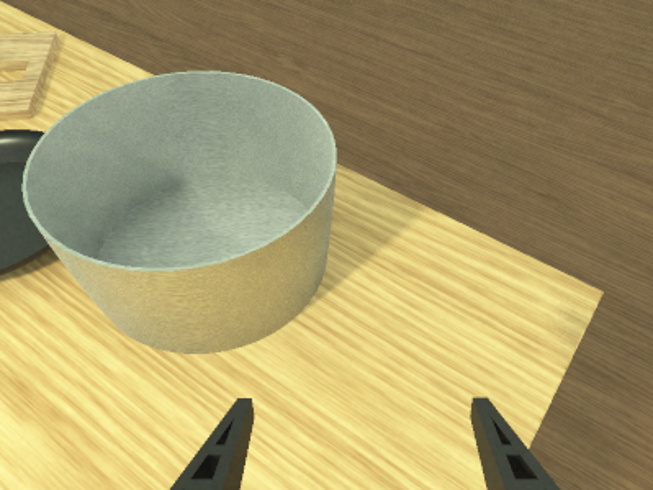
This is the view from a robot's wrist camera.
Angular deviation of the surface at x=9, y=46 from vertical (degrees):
90
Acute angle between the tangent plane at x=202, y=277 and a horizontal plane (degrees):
89
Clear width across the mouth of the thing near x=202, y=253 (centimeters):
24.5
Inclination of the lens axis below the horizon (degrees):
48
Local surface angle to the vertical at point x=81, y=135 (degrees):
2
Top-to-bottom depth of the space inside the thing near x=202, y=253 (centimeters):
12.6
